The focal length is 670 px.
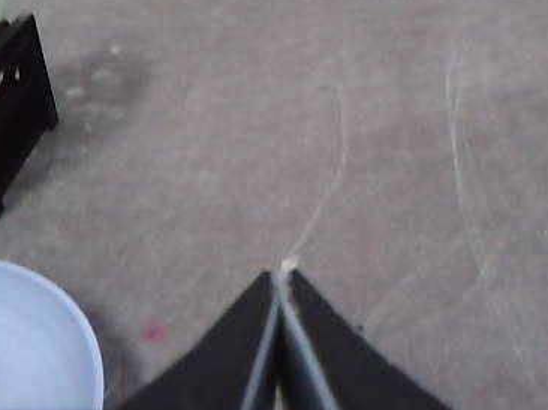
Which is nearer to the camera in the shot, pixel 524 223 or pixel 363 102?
pixel 524 223

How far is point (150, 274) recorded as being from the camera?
0.33 metres

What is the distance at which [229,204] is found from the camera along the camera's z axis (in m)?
0.38

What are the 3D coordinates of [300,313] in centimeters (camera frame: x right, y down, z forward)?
(0.4, 1.7, 10.9)

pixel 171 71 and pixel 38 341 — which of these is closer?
pixel 38 341

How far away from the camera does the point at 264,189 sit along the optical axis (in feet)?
1.27

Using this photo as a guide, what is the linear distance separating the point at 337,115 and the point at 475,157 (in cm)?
9.8

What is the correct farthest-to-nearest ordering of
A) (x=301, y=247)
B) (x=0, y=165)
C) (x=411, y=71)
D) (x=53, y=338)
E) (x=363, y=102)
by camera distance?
(x=411, y=71) > (x=363, y=102) > (x=0, y=165) > (x=301, y=247) > (x=53, y=338)

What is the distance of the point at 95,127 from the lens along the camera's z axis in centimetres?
45.2

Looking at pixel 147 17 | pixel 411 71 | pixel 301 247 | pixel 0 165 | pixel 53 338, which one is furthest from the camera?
pixel 147 17

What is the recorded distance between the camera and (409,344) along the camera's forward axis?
0.947 ft

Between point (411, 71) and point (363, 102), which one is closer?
point (363, 102)

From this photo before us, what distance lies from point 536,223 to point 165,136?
0.23 meters

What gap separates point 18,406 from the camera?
26.9cm

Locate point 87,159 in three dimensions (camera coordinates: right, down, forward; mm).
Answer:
(-116, -29, 420)

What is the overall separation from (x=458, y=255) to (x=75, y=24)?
17.05 inches

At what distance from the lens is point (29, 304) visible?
0.29 meters

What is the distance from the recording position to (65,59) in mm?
547

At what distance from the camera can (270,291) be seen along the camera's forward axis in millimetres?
117

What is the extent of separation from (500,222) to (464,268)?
45mm

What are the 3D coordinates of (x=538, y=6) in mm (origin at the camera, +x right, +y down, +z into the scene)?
(245, -184, 614)

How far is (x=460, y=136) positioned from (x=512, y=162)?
1.57 inches

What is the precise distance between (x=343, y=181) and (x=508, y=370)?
0.489ft
